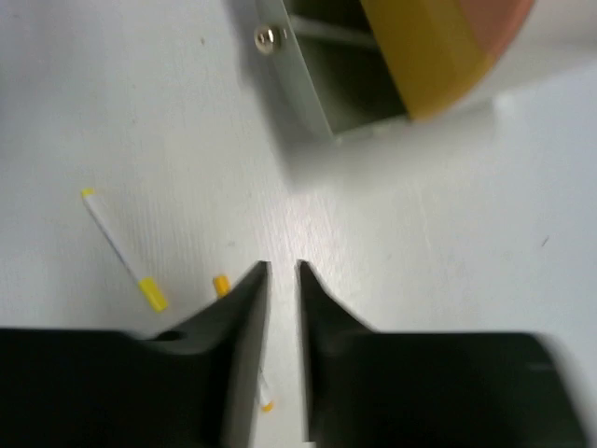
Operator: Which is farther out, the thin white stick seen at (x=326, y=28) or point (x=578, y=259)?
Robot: point (x=578, y=259)
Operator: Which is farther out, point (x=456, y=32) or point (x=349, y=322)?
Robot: point (x=456, y=32)
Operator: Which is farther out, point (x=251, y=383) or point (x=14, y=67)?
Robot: point (x=14, y=67)
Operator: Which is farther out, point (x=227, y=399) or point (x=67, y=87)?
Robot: point (x=67, y=87)
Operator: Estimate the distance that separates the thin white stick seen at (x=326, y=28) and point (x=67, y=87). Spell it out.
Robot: two hundred forty millimetres
